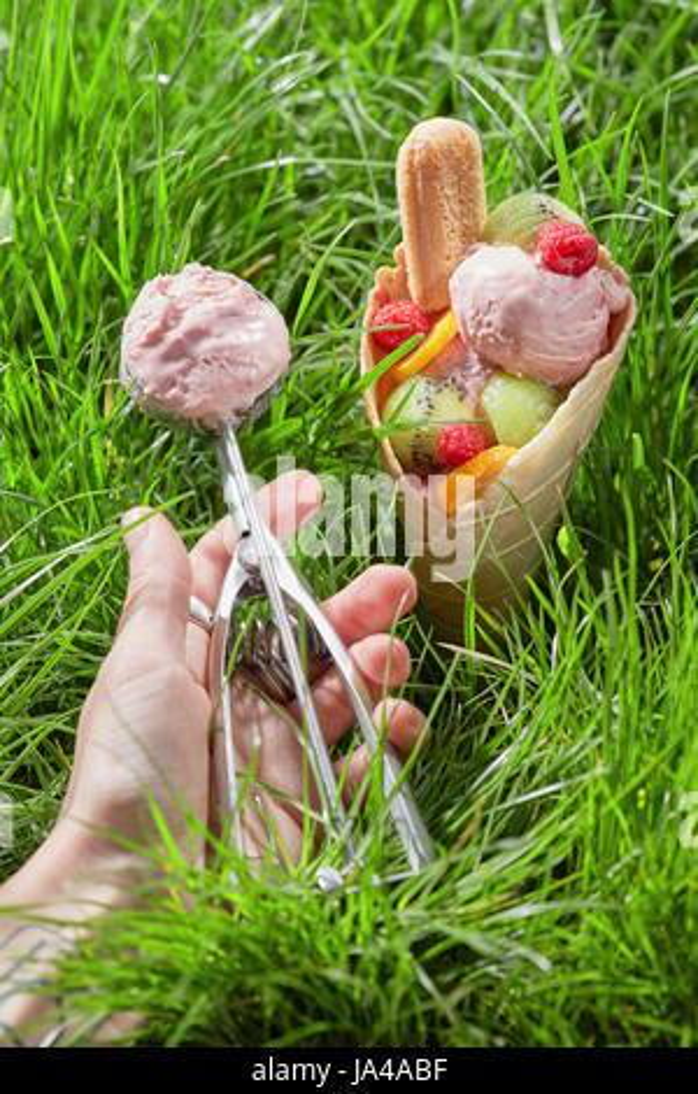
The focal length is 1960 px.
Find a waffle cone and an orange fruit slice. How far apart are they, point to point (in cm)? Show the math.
Waffle cone: pixel (510, 496), depth ≈ 61.4 cm
Orange fruit slice: pixel (426, 347), depth ≈ 64.3 cm
Gap in the image plane ≈ 5.6 cm
Depth gap = 64.3 − 61.4 = 2.9 cm
Distance = √(gap in the image plane² + depth gap²) = √(5.6² + 2.9²) = 6.3 cm
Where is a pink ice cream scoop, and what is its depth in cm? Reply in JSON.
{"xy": [533, 313], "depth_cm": 61.2}
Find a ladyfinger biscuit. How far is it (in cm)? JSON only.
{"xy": [438, 205], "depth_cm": 63.8}
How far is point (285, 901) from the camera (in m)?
0.54
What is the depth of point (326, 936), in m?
0.53
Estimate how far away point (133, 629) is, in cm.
58.8
